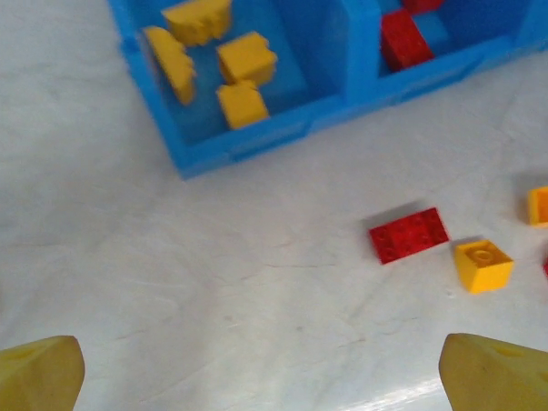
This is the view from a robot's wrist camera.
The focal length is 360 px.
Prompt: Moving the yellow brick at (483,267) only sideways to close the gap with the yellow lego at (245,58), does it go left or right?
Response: Left.

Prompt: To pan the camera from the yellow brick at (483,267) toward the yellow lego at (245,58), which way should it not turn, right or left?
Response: Right.

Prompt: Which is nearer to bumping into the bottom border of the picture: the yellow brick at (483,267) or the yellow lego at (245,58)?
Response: The yellow brick.

